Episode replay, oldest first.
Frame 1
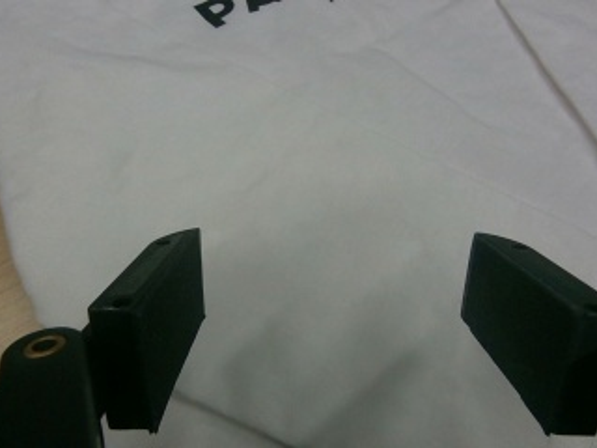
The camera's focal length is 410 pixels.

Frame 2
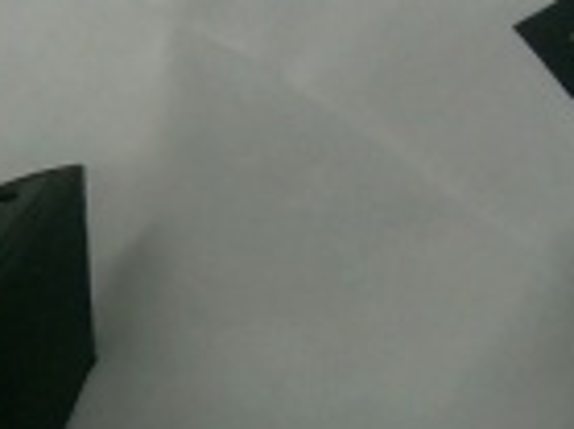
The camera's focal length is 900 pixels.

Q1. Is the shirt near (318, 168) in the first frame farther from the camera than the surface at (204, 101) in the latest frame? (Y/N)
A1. Y

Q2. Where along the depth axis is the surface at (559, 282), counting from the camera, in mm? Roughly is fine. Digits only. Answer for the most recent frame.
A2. 92

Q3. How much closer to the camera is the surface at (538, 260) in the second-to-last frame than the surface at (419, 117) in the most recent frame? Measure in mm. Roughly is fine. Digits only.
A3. 34

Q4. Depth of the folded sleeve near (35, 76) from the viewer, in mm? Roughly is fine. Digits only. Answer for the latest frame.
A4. 101

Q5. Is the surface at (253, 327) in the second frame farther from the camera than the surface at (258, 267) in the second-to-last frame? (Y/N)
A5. N

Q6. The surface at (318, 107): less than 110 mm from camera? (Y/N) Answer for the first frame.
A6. N

